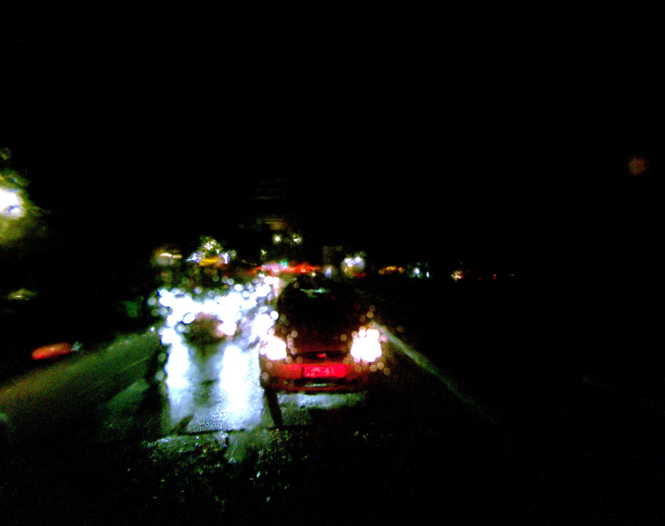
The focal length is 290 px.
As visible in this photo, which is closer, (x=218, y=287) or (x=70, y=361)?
(x=70, y=361)

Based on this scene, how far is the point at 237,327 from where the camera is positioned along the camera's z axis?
8.49 meters

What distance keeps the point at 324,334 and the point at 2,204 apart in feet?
47.1

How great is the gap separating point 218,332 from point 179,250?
19.9 m

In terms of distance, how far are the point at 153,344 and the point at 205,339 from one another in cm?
409

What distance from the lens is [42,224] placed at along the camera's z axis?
1234 cm

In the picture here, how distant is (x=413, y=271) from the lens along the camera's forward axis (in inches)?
2520

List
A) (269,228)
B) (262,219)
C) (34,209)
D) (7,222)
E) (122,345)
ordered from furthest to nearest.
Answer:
(269,228) > (262,219) > (34,209) > (7,222) > (122,345)

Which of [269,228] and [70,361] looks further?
[269,228]

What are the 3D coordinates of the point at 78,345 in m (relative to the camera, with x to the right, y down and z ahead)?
(-2.56, 0.83, 2.82)

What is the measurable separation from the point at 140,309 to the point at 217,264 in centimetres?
1535

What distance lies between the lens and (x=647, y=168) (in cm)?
285

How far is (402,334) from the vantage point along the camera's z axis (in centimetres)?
716

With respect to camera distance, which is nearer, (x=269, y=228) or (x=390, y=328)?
(x=390, y=328)

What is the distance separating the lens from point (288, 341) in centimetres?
375

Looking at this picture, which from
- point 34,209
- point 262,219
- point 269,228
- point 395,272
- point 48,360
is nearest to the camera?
point 48,360

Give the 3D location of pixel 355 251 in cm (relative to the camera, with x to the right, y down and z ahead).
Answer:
(492, -237, 6269)

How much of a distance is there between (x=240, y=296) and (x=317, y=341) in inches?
247

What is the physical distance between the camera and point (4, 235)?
1069 centimetres

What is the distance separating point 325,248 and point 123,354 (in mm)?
38793

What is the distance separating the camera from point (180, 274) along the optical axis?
25052 mm

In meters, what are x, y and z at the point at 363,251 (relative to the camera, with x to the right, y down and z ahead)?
(6.48, -2.39, 62.67)

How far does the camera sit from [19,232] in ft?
37.1
